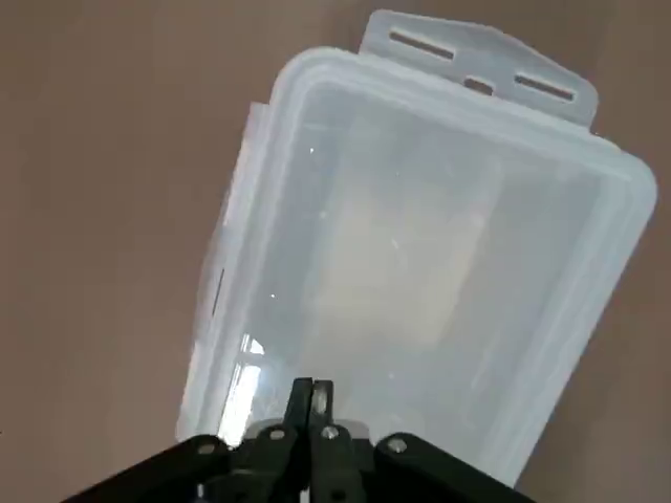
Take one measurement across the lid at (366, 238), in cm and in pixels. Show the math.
Actual size ~ 24.0 cm
Edge pixels: (228, 206), (609, 294)
Size in the image = sqrt((609 - 228)**2 + (294 - 206)**2) = 391 px
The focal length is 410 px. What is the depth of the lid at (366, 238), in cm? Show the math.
Distance from the camera = focal length * actual size / size in the image = 410 * 24.0 / 391 = 25.2 cm
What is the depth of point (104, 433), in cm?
32.7
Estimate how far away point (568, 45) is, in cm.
25.1
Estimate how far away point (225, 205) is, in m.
0.279
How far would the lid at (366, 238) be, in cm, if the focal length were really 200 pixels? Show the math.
Distance from the camera = focal length * actual size / size in the image = 200 * 24.0 / 391 = 12.3 cm
